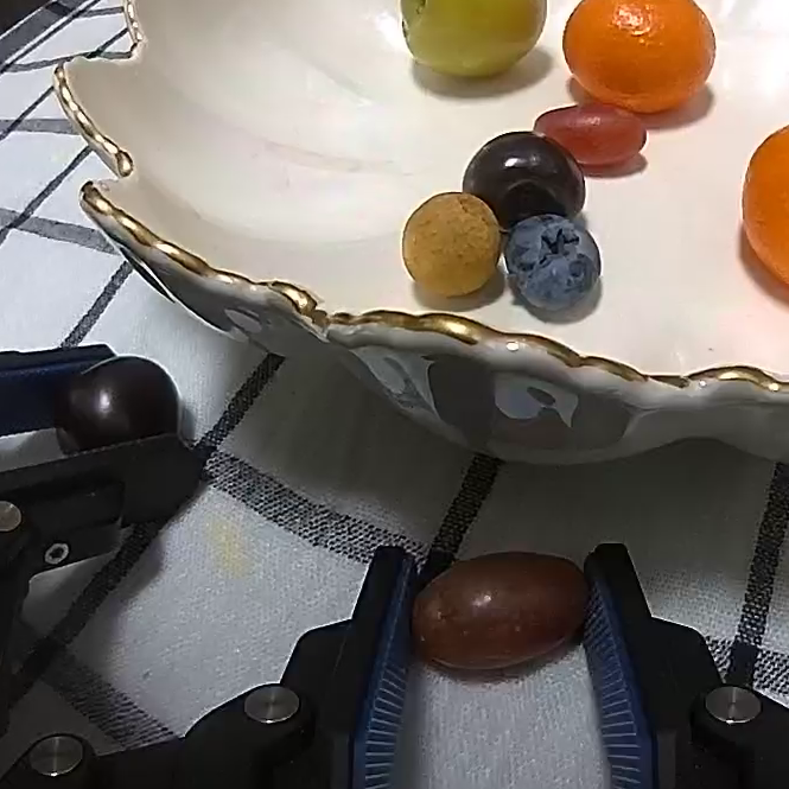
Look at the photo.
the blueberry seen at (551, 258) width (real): 0.8 inches
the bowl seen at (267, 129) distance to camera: 7.8 inches
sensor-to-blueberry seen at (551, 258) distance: 6.1 inches
